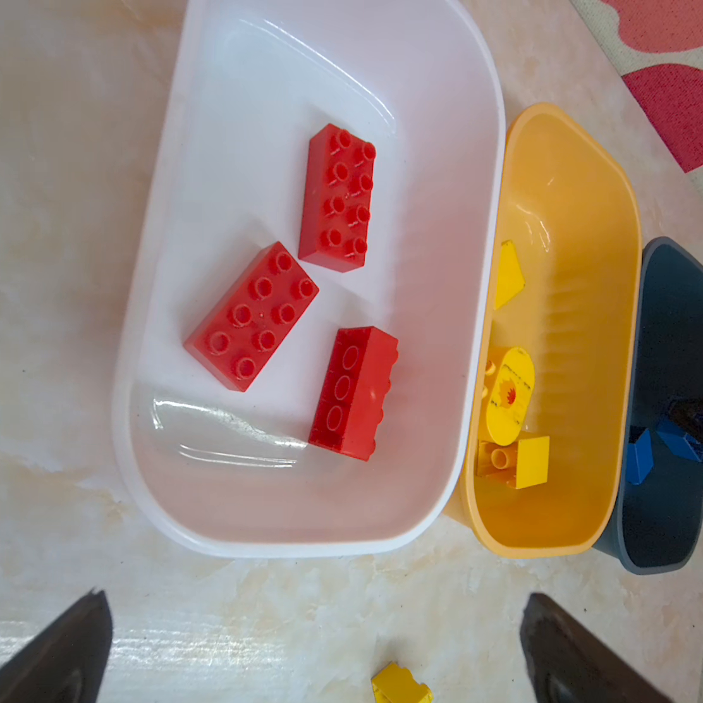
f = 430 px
<question>lateral delta fingertips to the red lego at (363,349)
Roughly is fine.</question>
<answer>Right: 3 cm</answer>
<question>The long red studded plastic brick at (254,317): lateral and vertical shift needed to align the TCP? Roughly is fine.</question>
<answer>Left: 3 cm, then up: 2 cm</answer>
<question>How far am I from the white tub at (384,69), measured at the fingertips? Roughly is fine.</question>
<answer>26 cm</answer>
<question>Looking at the image, is the blue lego at (667,428) situated on the gripper's left or right?</question>
<answer>Right</answer>
<question>Compute the depth of the blue lego at (667,428) in camera coordinates. Roughly is fine.</question>
<answer>37 cm</answer>
<question>Would a 6 cm advance of the TCP along its approach vector fall short of the long red studded plastic brick at (254,317)?</question>
<answer>Yes</answer>
